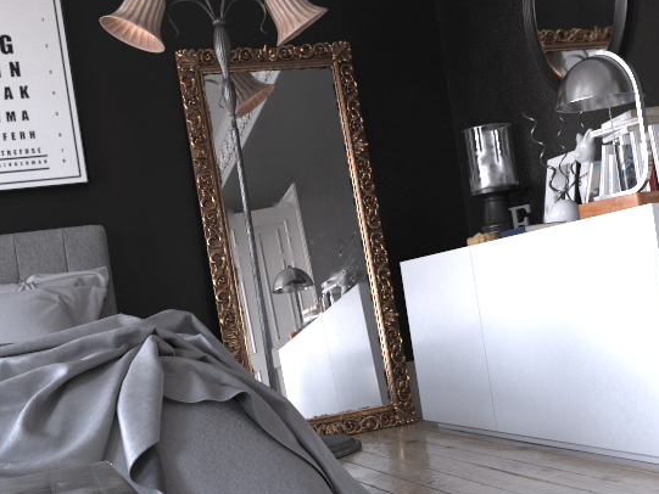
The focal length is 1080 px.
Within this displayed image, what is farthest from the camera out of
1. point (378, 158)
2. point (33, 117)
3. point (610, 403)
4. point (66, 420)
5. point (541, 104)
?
point (378, 158)

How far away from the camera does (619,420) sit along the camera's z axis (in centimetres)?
372

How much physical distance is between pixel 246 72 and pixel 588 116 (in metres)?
2.03

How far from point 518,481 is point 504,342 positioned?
92 cm

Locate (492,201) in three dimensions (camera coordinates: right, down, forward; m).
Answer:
(0.84, -0.24, 5.51)

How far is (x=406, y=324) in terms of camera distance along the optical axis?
622cm

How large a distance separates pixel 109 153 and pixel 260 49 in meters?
1.01

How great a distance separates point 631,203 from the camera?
11.9 ft

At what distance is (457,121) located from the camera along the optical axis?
6.35 meters

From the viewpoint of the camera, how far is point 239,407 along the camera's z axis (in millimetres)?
3199

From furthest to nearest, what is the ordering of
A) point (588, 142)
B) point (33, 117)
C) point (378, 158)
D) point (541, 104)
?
point (378, 158) > point (33, 117) > point (541, 104) > point (588, 142)

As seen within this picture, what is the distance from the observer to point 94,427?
9.68ft

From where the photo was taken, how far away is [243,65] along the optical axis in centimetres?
603

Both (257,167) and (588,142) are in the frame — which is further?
(257,167)

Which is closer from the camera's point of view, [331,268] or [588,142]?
[588,142]

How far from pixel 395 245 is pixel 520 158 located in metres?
0.99

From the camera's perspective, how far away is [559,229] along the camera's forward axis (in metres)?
3.98

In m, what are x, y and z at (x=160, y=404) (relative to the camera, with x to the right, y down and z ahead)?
(-0.46, 0.44, 3.03)

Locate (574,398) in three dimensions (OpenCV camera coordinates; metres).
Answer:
(0.93, 0.58, 4.02)

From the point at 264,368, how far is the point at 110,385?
2.75 metres

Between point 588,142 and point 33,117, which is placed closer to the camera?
point 588,142

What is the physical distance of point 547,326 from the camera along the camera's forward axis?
416cm

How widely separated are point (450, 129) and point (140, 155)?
180 centimetres
